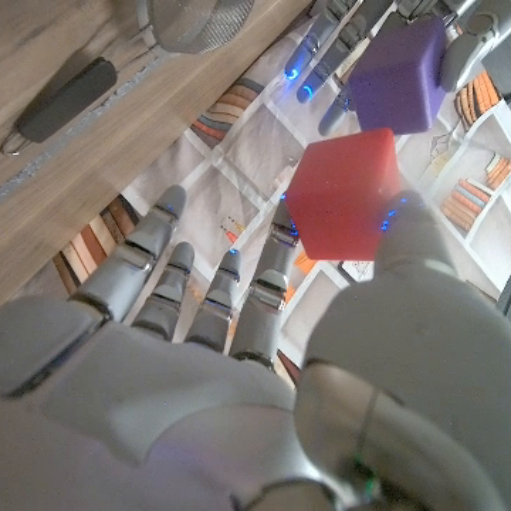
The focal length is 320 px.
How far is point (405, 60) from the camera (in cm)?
16.1
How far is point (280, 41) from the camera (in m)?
0.705
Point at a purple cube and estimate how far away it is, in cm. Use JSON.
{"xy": [395, 78], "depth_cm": 16.6}
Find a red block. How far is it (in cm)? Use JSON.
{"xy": [344, 186], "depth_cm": 12.3}
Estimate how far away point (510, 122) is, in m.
0.864
